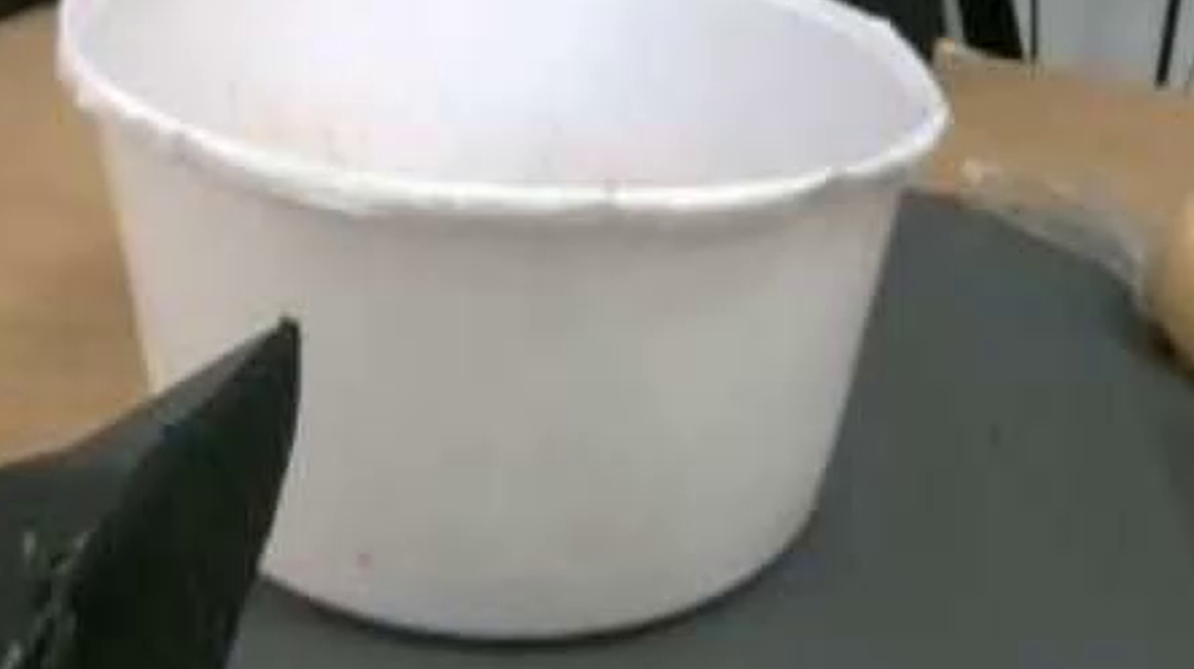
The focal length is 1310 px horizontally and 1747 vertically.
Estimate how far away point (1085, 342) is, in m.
0.48
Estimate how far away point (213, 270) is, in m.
0.28
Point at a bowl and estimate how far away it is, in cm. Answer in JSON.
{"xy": [506, 245], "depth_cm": 25.9}
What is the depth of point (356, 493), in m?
0.29
